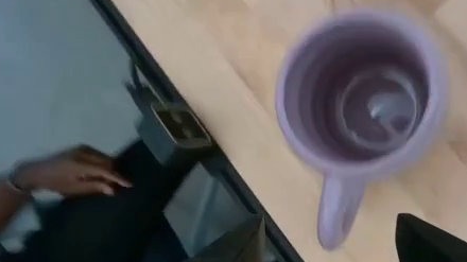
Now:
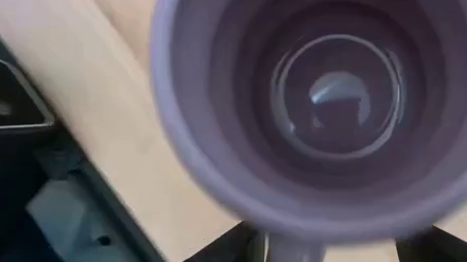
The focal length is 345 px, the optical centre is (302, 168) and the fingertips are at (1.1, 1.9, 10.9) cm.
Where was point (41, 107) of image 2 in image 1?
[205, 132]
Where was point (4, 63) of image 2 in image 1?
[186, 109]
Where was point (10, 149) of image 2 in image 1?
[192, 156]
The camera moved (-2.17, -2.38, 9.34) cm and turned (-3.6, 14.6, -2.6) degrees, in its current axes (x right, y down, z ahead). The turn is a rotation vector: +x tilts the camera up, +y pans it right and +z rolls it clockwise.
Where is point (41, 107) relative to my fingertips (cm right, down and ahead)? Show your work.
Same point in image 1: (205, 132)
Lens distortion: small
Corrected for the turn = (205, 132) rotated by (3.6, -14.6, 2.6) degrees = (101, 97)
Disparity in x = 101 − 41 = 60 px
Pixels from centre = 101 − 302 = -201 px
Depth = (focal length × move right − pixels from centre × move ahead) ÷ disparity = (345 × (-2.17) − (-201) × 9.34) ÷ 60 = (-748.65 − (-1877.34)) ÷ 60 = 1128.69 ÷ 60 = 18.8 cm
Right of the camera ≈ -14.4 cm
Down from the camera ≈ -3.3 cm
Offset = (right, down, depth) − fingertips = (-14.4, -3.3, 18.8) − (1.1, 1.9, 10.9) = (-15.5, -5.2, 7.9) cm
Between the fingers? no
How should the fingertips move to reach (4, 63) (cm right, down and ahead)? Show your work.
Same point in image 1: (186, 109)
Lens distortion: small
Corrected for the turn = (186, 109) rotated by (3.6, -14.6, 2.6) degrees = (78, 69)
Disparity in x = 78 − 4 = 74 px
Pixels from centre = 78 − 302 = -224 px
Depth = (focal length × move right − pixels from centre × move ahead) ÷ disparity = (345 × (-2.17) − (-224) × 9.34) ÷ 74 = (-748.65 − (-2092.16)) ÷ 74 = 1343.51 ÷ 74 = 18.2 cm
Right of the camera ≈ -15.9 cm
Down from the camera ≈ -5.6 cm
Offset = (right, down, depth) − fingertips = (-15.9, -5.6, 18.2) − (1.1, 1.9, 10.9) = (-17.0, -7.5, 7.3) cm
Between the fingers? no
